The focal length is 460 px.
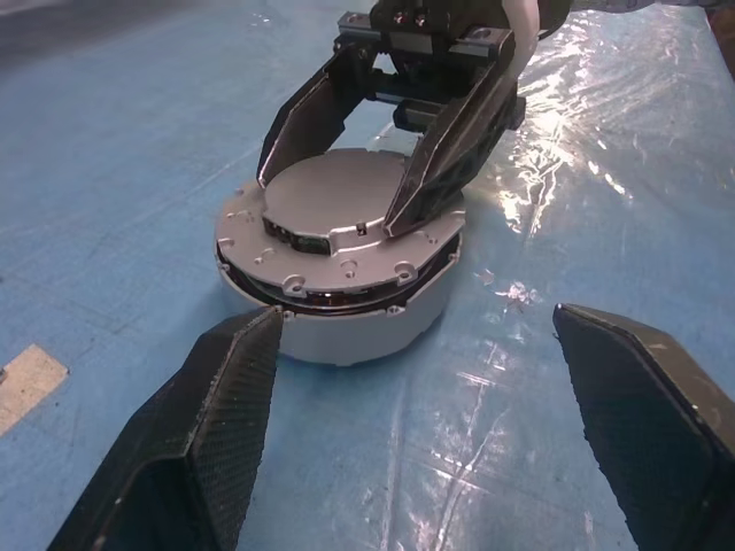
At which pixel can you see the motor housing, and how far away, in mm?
[346, 333], 143 mm

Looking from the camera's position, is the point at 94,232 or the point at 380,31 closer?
the point at 380,31

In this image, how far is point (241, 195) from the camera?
0.568 feet

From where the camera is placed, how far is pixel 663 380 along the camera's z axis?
0.068 metres

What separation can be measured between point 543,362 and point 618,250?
86mm

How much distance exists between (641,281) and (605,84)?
0.251m

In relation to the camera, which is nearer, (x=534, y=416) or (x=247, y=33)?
(x=534, y=416)

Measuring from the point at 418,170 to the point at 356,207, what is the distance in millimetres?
24

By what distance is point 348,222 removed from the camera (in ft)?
0.475

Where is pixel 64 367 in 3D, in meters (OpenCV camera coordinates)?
(-0.112, 0.032, 0.163)

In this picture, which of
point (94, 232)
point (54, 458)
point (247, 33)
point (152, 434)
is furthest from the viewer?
point (247, 33)

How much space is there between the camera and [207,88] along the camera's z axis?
35.3 cm

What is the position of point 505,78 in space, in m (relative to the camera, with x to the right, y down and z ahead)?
(0.048, -0.073, 0.162)

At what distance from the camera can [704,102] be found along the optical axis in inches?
13.95

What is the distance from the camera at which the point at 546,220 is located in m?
0.234

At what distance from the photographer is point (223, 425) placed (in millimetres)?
69

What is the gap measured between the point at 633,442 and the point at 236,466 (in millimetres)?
65

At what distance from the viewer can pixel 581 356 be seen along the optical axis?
9.2cm

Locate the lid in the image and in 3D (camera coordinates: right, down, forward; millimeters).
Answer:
[334, 189], at (-13, -32, 159)
